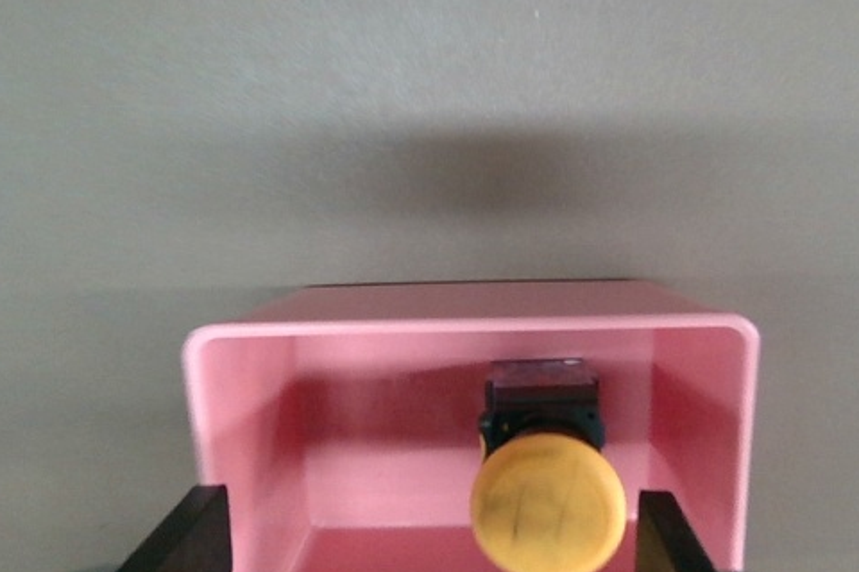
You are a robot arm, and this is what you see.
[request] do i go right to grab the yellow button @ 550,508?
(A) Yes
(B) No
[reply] A
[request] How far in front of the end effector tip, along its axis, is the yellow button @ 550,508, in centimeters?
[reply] 0.6 centimeters.
